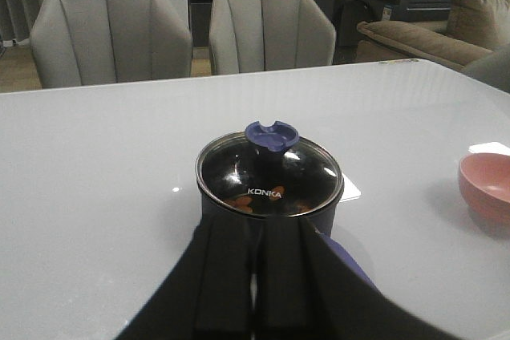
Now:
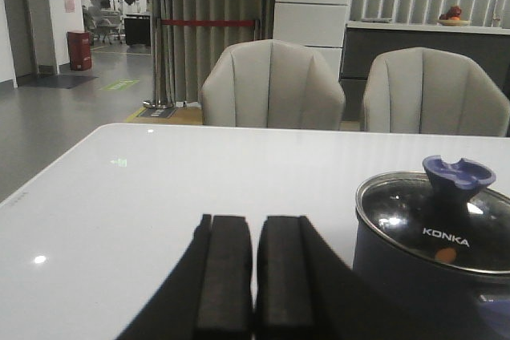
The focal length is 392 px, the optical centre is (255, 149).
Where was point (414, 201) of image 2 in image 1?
[243, 163]
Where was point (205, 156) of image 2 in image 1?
[47, 129]
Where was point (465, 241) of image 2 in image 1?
[278, 194]
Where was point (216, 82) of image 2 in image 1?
[45, 30]
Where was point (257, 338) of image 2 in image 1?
on the gripper
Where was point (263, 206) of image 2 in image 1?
[118, 177]
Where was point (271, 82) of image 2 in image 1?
[111, 24]
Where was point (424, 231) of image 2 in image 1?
[249, 191]
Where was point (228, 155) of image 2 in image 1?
[74, 124]
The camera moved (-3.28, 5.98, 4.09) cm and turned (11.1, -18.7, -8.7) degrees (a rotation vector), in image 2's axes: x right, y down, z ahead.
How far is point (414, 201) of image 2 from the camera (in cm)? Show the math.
Match in image 1: (243, 163)
Lens distortion: small
Corrected for the turn = (243, 163) rotated by (-11.1, 18.7, 8.7) degrees = (367, 251)
Parallax in y = 251 - 201 = 50 px
Pixels from centre = 251 - 149 = 102 px
Depth = (focal length * move down - pixels from centre * move ahead) / parallax = (392 * 5.98 - 102 * 4.09) / 50 = (2344.16 - 417.18) / 50 = 1926.98 / 50 = 38.5 cm
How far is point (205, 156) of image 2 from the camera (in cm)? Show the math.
Match in image 1: (47, 129)
Lens distortion: small
Corrected for the turn = (47, 129) rotated by (-11.1, 18.7, 8.7) degrees = (190, 185)
Parallax in y = 185 - 156 = 29 px
Pixels from centre = 185 - 149 = 36 px
Depth = (focal length * move down - pixels from centre * move ahead) / parallax = (392 * 5.98 - 36 * 4.09) / 29 = (2344.16 - 147.24) / 29 = 2196.92 / 29 = 75.8 cm
